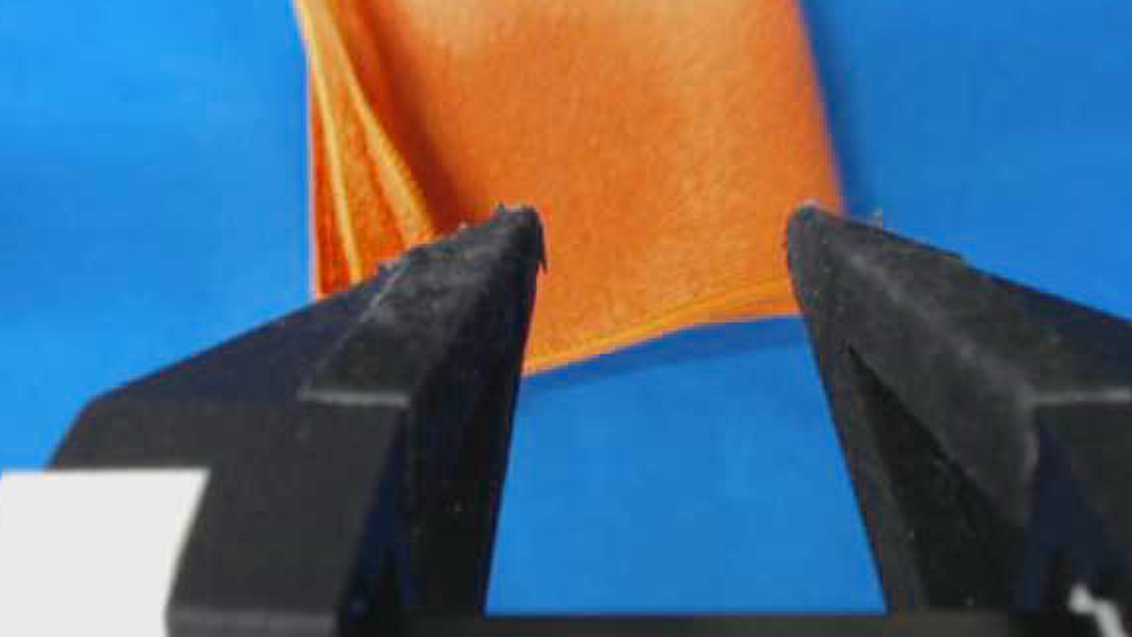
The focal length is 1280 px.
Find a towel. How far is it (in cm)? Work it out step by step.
Location: (566, 36)
Endpoints: (312, 144), (815, 68)
Size in the image = √((815 − 312)² + (144 − 68)²) = 509 px
Actual size ≈ 14.4 cm
Distance from the camera = focal length × actual size / size in the image = 1280 × 14.4 / 509 = 36.2 cm
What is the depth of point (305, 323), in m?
0.104
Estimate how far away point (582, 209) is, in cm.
35.2
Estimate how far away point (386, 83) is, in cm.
36.1
